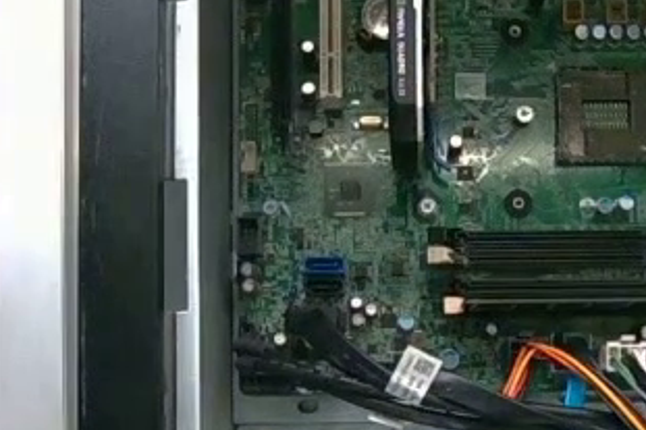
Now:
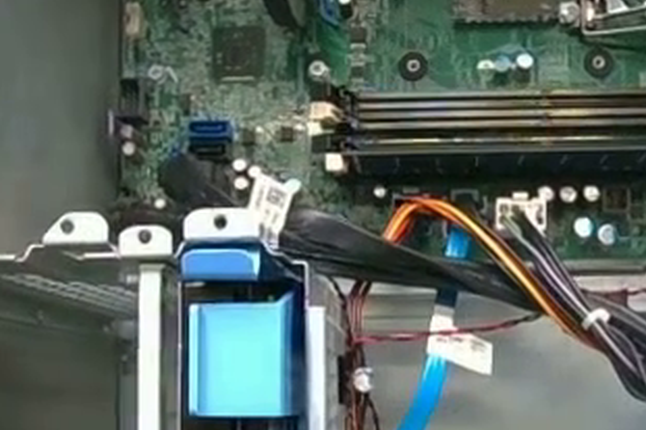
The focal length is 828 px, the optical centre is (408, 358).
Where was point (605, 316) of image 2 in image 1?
out of view
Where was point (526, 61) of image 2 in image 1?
[627, 202]
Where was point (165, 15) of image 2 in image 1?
[278, 151]
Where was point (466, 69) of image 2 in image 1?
[568, 206]
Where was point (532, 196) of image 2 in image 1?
[639, 338]
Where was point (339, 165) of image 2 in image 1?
[457, 308]
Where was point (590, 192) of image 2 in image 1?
out of view
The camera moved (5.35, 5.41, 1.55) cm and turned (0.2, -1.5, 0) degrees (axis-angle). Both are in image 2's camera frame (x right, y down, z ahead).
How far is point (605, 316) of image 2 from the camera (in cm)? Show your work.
In image 1: out of view, so can't triangulate
Depth ≈ 27.2 cm
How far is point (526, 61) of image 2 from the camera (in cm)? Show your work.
In image 1: (627, 202)
Lens distortion: small
Without the rotation = (627, 202) rotated by (-0.2, 1.5, 0) degrees = (650, 204)
Disparity in y = 204 - 61 = 143 px
Pixels from centre = 204 - 358 = -154 px
Depth = (focal length · move down - pixels from centre · move ahead) / disparity = (828 · 5.41 - (-154) · 1.55) / 143 = (4479.48 - (-238.7)) / 143 = 4718.18 / 143 = 33.0 cm
